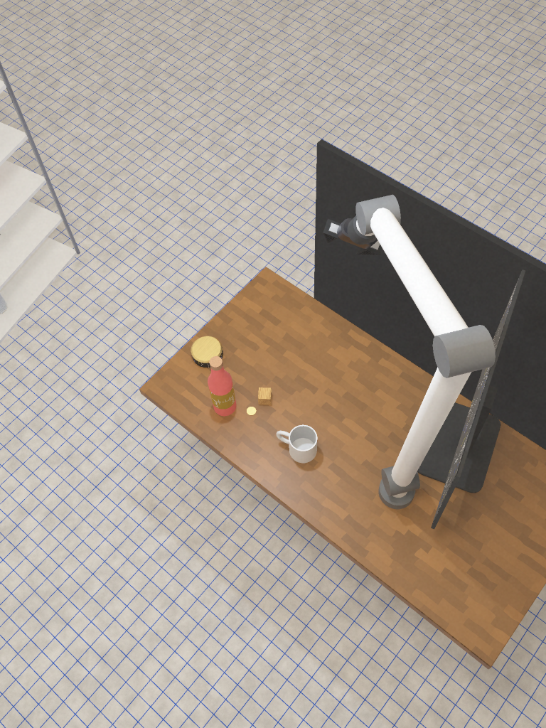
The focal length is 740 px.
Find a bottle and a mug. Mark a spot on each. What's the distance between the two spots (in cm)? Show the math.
Bottle: at (221, 388), depth ≈ 179.4 cm
Mug: at (301, 443), depth ≈ 186.9 cm
Offset in the image plane ≈ 24.2 cm
Depth offset = 186.9 − 179.4 = 7.5 cm
Straight-line distance = √(offset in the image plane² + depth offset²) = √(24.2² + 7.5²) = 25.3 cm
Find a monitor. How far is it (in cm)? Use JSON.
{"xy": [454, 426], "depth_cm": 186.9}
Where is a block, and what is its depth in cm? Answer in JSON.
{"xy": [264, 396], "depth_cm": 190.7}
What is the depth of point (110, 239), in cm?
316.9
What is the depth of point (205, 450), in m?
2.664
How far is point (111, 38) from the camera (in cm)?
384.2
